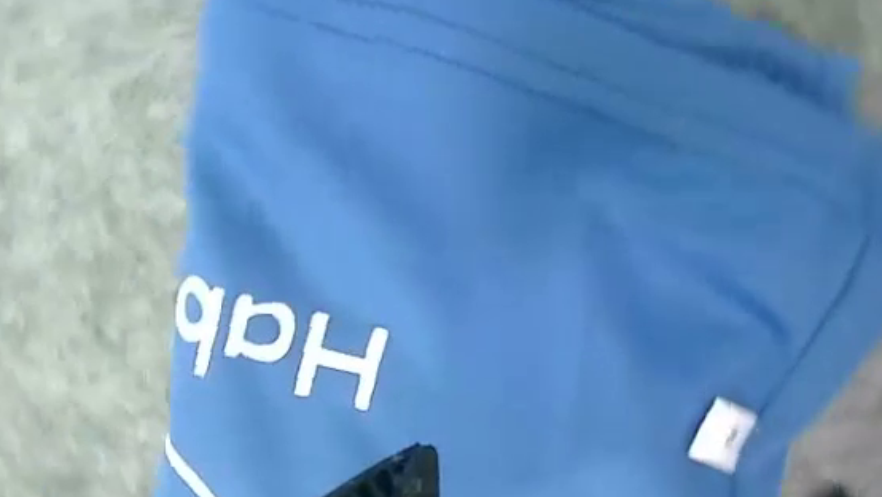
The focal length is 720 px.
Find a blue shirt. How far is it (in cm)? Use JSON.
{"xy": [524, 289], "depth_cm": 18.0}
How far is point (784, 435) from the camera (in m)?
0.189
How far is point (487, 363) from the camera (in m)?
0.186
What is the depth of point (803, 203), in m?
0.170
